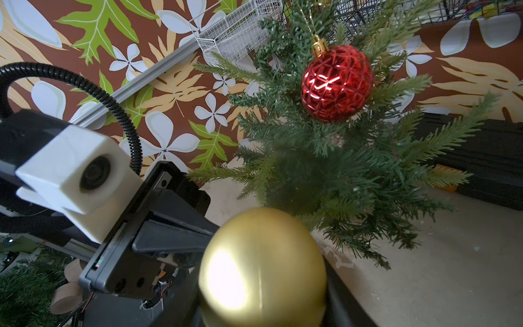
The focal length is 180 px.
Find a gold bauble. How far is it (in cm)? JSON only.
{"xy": [262, 282], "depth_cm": 6.4}
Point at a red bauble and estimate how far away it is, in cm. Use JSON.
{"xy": [338, 76], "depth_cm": 13.0}
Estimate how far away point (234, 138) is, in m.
0.85
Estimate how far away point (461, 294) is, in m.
0.27
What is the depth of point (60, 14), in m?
0.46
